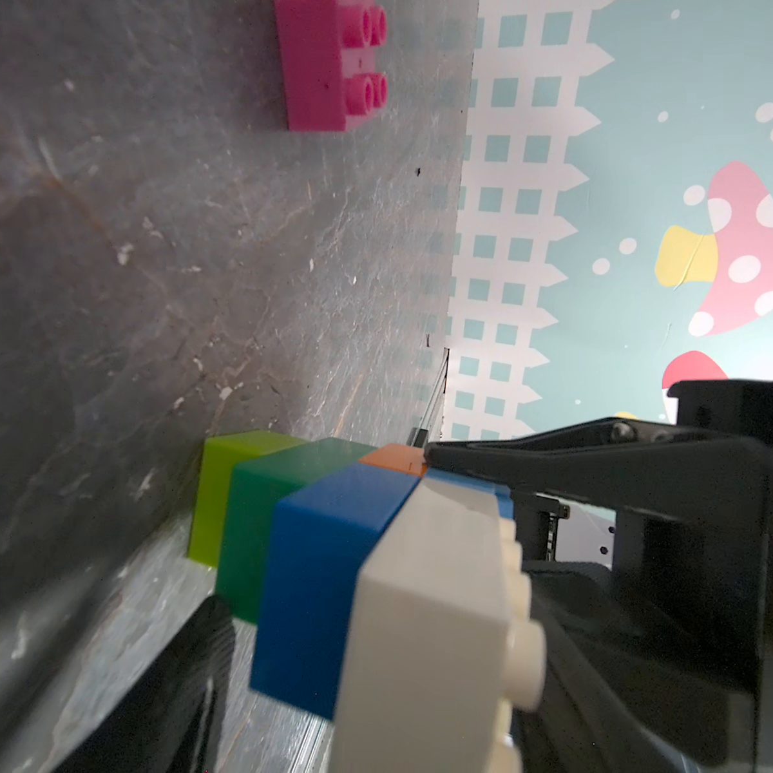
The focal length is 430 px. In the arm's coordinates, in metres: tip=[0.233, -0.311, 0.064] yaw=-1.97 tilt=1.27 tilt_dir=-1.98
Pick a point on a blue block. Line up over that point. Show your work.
Blue block: pixel (317, 556)
Going straight down, the gripper lands at: (242, 584)
Gap right in the picture ≈ -0.002 m
Gap up in the picture ≈ 0.018 m
Picture right, in the arm's axes = (cos(yaw), sin(yaw)) = (cos(-1.97), sin(-1.97)) = (-0.389, -0.921)
Picture up, in the arm's axes = (-sin(yaw), cos(yaw)) = (0.921, -0.389)
Move = gap right × picture right + gap up × picture up = -0.002 × (-0.389, -0.921) + 0.018 × (0.921, -0.389) = (0.017, -0.005) m
Goal = tip + move = (0.233, -0.311) + (0.017, -0.005) = (0.250, -0.316) m
Length of the move = √(0.017² + (-0.005)²) = 0.018 m
Lined up to begin with (within 0.02 m)? 0.018 < 0.02, so yes
